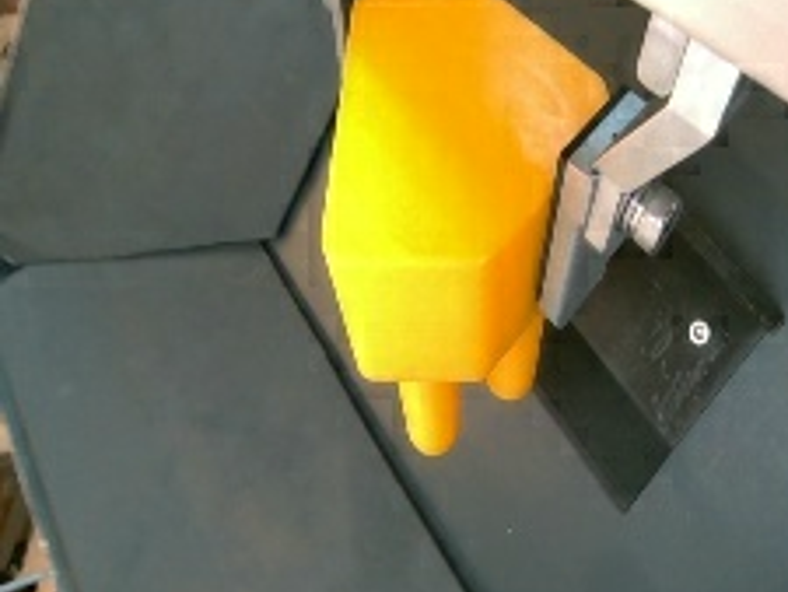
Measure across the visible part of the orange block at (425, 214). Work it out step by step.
True size ≈ 4.3 cm
Edge pixels: (326, 196), (543, 236)
Apparent size = √((543 − 326)² + (236 − 196)²) = 221 px
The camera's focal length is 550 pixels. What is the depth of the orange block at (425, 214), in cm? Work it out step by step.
Distance = focal length × true size / apparent size = 550 × 4.3 / 221 = 10.7 cm
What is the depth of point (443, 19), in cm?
12.4
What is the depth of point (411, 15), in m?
0.124
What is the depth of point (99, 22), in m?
0.383
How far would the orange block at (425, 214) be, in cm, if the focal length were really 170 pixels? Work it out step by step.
Distance = focal length × true size / apparent size = 170 × 4.3 / 221 = 3.3 cm
